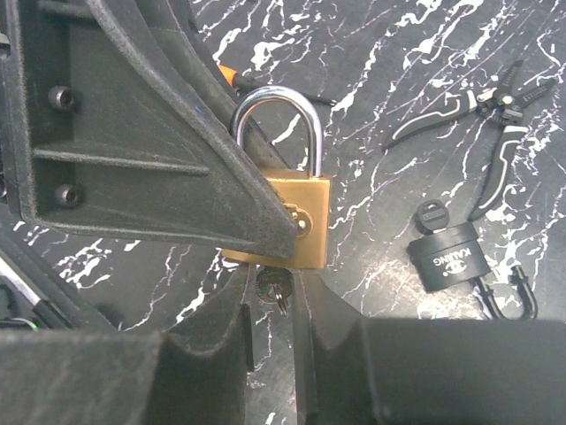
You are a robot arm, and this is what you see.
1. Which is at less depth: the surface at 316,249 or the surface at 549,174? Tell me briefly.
The surface at 316,249 is closer to the camera.
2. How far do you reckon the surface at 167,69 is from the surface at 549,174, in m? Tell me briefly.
0.379 m or so.
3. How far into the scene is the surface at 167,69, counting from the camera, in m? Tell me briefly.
I'd estimate 0.107 m.
